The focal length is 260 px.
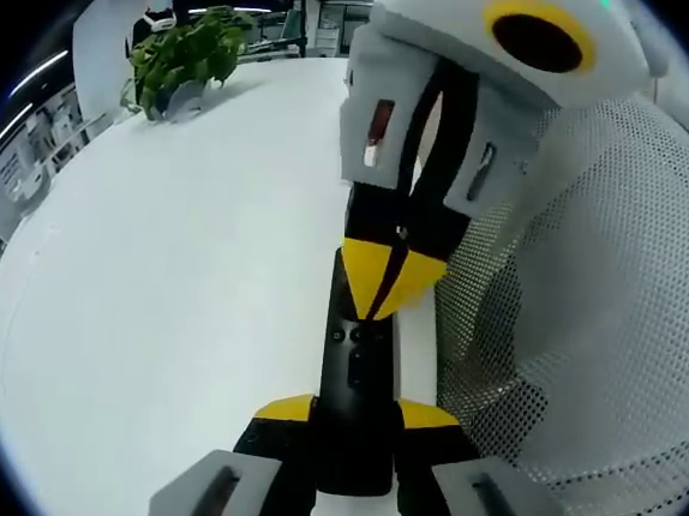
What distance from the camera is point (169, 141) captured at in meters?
0.349

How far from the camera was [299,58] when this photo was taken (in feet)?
3.709

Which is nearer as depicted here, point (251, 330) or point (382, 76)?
point (382, 76)

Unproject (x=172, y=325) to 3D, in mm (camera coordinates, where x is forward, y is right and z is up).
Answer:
(144, -123, -46)

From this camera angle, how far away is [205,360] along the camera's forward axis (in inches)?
5.20

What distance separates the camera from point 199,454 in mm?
94

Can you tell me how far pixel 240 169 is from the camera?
26.6cm

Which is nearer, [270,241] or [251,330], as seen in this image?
[251,330]

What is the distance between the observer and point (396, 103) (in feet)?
0.254

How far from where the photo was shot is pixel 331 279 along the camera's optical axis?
16.9 cm

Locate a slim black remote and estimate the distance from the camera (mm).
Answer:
[354, 366], 122 mm

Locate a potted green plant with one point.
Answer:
(183,58)

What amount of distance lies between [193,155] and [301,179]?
19.3cm

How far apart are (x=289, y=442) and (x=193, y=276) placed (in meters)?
0.152

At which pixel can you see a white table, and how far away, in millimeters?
(165, 324), 144 millimeters

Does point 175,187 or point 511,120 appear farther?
point 175,187

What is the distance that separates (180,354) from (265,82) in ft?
2.596

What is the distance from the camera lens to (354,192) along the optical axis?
95 mm

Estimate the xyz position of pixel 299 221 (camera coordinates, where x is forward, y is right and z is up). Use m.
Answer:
(0.211, -0.038, 0.031)

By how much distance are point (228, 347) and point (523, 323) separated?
0.204 m
